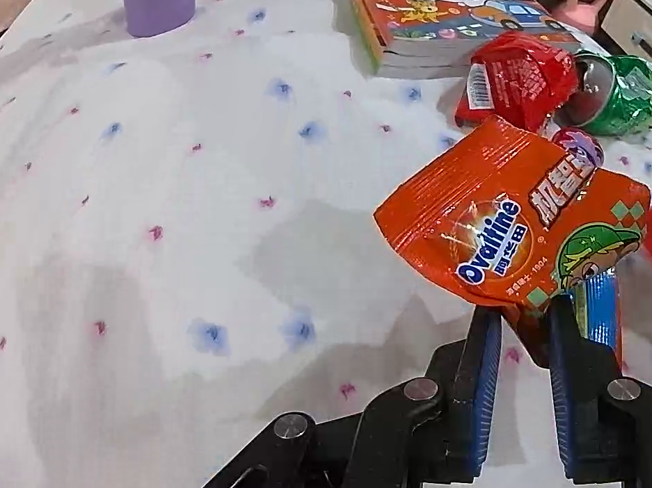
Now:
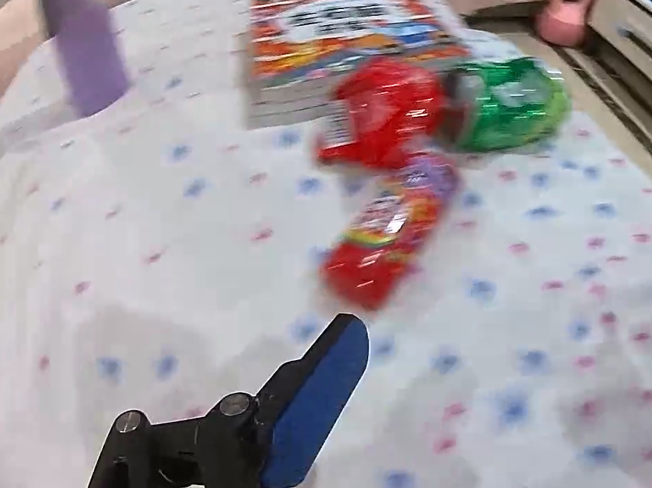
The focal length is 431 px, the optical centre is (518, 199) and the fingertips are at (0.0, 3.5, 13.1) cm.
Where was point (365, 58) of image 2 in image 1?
[488, 28]
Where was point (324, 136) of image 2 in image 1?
[466, 97]
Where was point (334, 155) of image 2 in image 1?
[475, 118]
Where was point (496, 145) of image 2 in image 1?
[615, 132]
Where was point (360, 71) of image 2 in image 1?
[497, 40]
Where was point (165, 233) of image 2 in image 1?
[276, 177]
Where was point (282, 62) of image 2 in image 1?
[404, 15]
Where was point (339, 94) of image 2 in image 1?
[474, 59]
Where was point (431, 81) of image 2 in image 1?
[572, 63]
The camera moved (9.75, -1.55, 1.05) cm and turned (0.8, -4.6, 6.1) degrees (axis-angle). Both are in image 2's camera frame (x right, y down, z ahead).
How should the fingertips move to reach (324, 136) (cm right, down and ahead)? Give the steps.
In image 1: (466, 97)
Lens distortion: too large to triangulate
Estimated depth ≈ 23.5 cm
Right of the camera ≈ -11.5 cm
Down from the camera ≈ -3.7 cm
From the fingertips = (right, down, depth) − fingertips = (-11.5, -3.7, 23.5) − (0.0, 3.5, 13.1) = (-11.5, -7.2, 10.4) cm
Between the fingers? no
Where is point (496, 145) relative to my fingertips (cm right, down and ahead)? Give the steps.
In image 1: (615, 132)
Lens distortion: small
With the camera's turn undone = (615, 132) rotated by (-0.8, 4.6, -6.1) degrees = (644, 125)
Shift in x = 644 − 496 = 148 px
Pixels from centre = 644 − 518 = 126 px
Depth = (focal length × move right − pixels from centre × move ahead) / shift = (431 × 9.75 − 126 × 1.05) / 148 = (4202.25 − 132.3) / 148 = 4069.95 / 148 = 27.5 cm
Right of the camera = (x − centre x) × depth / focal length = (496 − 518) × 27.5 / 431 = -1.4 cm
Down from the camera = (y − centre y) × depth / focal length = (145 − 199) × 27.5 / 431 = -3.4 cm
From the fingertips = (right, down, depth) − fingertips = (-1.4, -3.4, 27.5) − (0.0, 3.5, 13.1) = (-1.4, -6.9, 14.4) cm
Between the fingers? no
